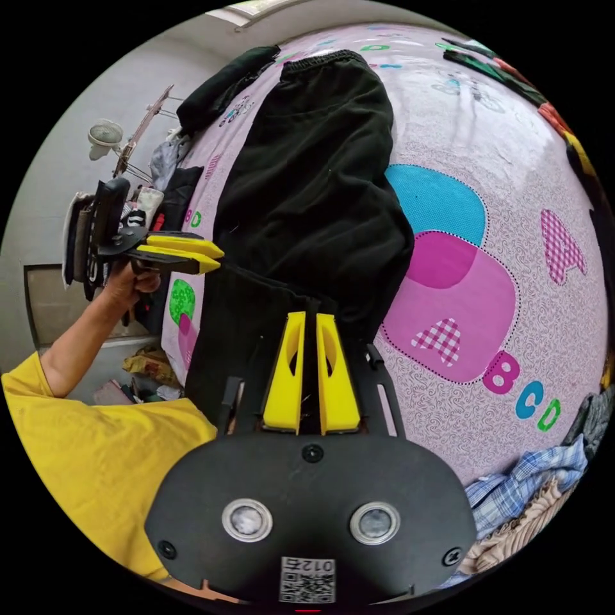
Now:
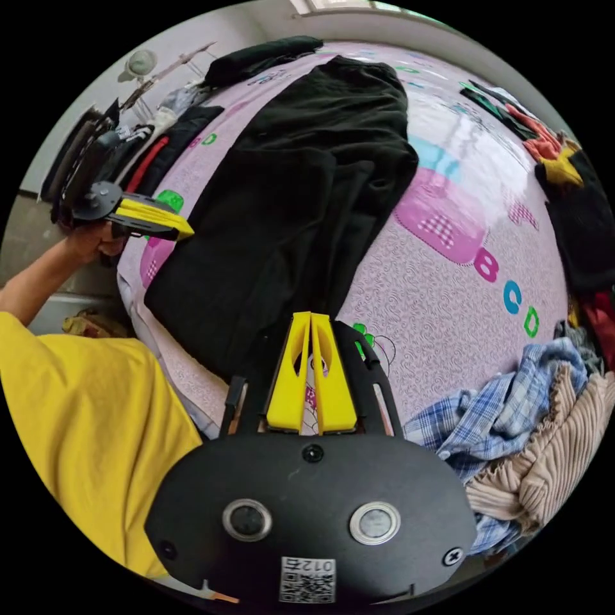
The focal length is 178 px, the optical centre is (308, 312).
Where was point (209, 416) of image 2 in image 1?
hidden
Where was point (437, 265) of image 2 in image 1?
[431, 389]
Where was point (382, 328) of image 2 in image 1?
hidden
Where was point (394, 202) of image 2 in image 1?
[381, 317]
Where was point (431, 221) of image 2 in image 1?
[431, 331]
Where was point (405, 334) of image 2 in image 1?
hidden
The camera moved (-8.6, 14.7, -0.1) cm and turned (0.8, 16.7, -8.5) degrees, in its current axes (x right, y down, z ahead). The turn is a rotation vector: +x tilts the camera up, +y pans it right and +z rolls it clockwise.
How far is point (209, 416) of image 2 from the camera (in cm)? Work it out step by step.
Same point in image 1: hidden, so can't triangulate
Depth ~ 21.9 cm
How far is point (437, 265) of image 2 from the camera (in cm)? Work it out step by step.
Same point in image 1: (431, 389)
Lens distortion: too large to triangulate
Depth ~ 17.2 cm
